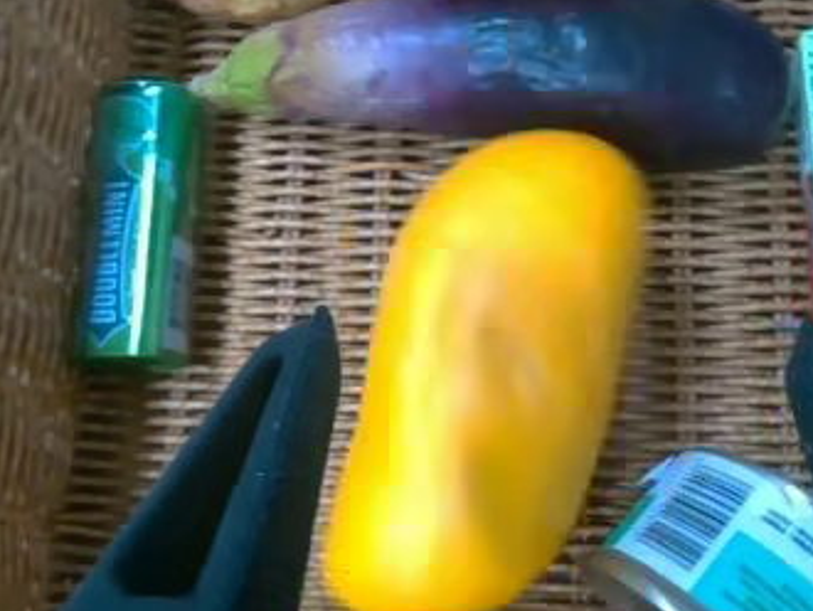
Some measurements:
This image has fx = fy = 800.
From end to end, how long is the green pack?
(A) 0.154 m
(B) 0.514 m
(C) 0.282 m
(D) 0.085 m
D
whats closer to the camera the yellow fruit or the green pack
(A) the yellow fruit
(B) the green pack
A
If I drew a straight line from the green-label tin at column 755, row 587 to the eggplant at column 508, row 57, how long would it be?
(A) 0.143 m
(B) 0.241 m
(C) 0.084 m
A
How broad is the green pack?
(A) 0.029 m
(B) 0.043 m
A
